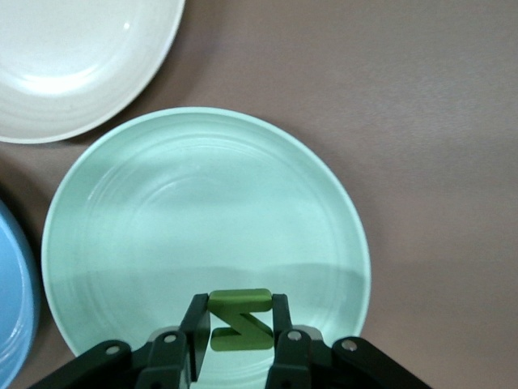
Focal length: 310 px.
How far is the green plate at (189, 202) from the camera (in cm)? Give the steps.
Actual size ~ 19.3 cm
Edge pixels: (44, 234), (359, 221)
Size in pixels = sqrt((359 - 44)**2 + (234 - 221)**2) = 315 px
Depth = focal length * actual size / size in pixels = 310 * 19.3 / 315 = 19.0 cm
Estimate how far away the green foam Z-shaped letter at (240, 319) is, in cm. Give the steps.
Actual size ~ 3.0 cm
Edge pixels: (239, 289), (241, 349)
Size in pixels = sqrt((241 - 239)**2 + (349 - 289)**2) = 60 px
Depth = focal length * actual size / size in pixels = 310 * 3.0 / 60 = 15.5 cm
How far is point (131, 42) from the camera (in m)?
0.191
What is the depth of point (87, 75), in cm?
19.8
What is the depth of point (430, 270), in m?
0.206
